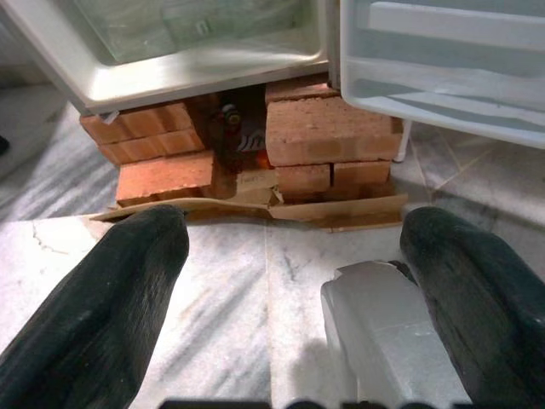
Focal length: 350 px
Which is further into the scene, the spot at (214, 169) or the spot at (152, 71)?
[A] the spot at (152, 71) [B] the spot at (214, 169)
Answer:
[B] the spot at (214, 169)
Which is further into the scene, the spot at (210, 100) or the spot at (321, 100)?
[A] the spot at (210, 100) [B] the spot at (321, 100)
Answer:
[A] the spot at (210, 100)
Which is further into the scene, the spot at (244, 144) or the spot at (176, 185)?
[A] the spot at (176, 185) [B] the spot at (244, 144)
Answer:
[B] the spot at (244, 144)
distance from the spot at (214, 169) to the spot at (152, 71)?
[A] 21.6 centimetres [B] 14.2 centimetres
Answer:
[A] 21.6 centimetres
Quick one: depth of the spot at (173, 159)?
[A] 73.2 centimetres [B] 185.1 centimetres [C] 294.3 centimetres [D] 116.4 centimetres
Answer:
[A] 73.2 centimetres
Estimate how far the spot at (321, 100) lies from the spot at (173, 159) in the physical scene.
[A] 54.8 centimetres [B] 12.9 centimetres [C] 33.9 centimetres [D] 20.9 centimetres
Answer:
[C] 33.9 centimetres
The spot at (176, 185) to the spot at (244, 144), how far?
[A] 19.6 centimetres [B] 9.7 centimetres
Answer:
[A] 19.6 centimetres
